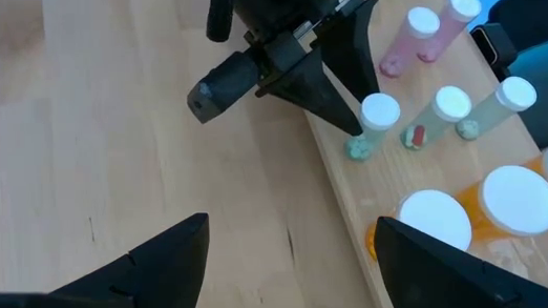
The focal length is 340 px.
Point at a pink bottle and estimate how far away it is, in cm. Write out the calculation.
Location: (419, 27)
Edges: (391, 77), (429, 9)
Size in the image = √((429 − 391)² + (77 − 9)²) = 78 px
Real size ≈ 6.5 cm
Depth = focal length × real size / size in the image = 340 × 6.5 / 78 = 28.3 cm
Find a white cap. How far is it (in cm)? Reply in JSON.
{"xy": [519, 202], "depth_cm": 21.2}
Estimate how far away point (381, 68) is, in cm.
32.3
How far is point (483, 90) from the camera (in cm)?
32.7
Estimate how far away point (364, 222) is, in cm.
27.2
